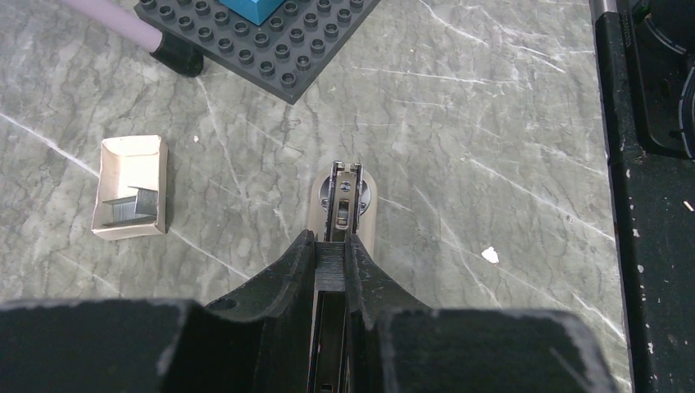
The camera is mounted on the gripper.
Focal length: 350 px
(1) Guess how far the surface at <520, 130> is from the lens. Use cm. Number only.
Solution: 22.4
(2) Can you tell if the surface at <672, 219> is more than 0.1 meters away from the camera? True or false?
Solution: True.
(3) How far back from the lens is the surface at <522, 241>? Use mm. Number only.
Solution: 198
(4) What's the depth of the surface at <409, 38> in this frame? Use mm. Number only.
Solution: 246
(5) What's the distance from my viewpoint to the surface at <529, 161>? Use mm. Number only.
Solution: 216
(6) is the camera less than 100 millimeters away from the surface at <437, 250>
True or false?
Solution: False.
